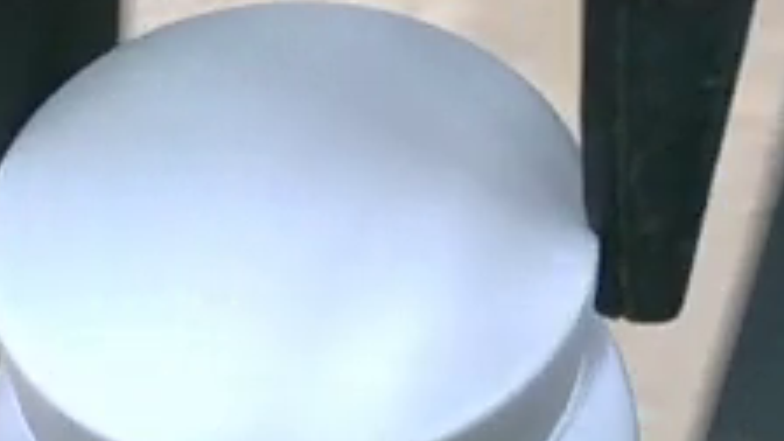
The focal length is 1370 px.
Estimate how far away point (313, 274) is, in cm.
8.2
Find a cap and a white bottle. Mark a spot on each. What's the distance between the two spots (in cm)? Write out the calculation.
Cap: pixel (288, 246), depth ~ 8.3 cm
White bottle: pixel (309, 428), depth ~ 7.7 cm
Gap in the image plane ~ 1.0 cm
Depth gap = 8.3 - 7.7 = 0.6 cm
Distance = sqrt(gap in the image plane**2 + depth gap**2) = sqrt(1.0**2 + 0.6**2) = 1.2 cm
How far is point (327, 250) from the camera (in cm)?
8.3
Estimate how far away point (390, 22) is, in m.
0.096
